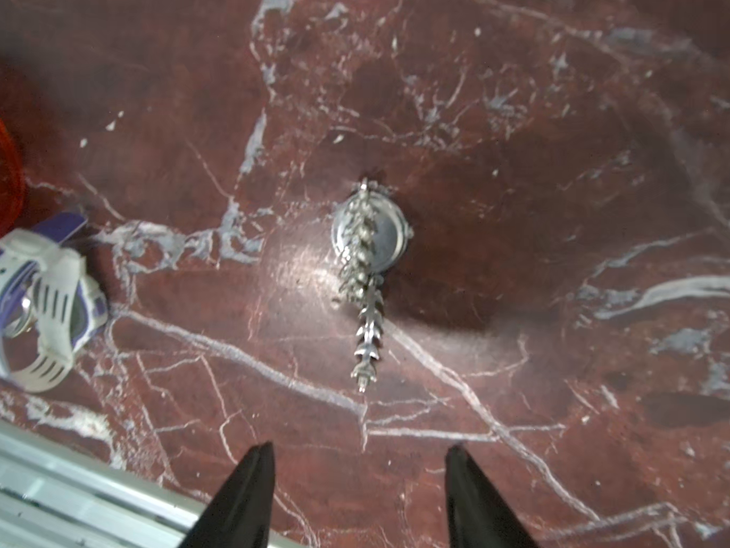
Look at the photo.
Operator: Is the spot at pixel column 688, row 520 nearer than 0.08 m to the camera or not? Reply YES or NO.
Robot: NO
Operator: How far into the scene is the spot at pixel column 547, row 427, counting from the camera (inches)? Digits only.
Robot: 5.6
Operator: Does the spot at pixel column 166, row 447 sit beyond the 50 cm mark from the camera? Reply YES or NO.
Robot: NO
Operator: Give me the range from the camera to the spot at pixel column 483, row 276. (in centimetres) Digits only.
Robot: 12.6
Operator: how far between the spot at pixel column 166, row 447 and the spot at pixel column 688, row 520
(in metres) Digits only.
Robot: 0.227
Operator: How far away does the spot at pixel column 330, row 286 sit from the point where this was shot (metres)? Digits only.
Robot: 0.137
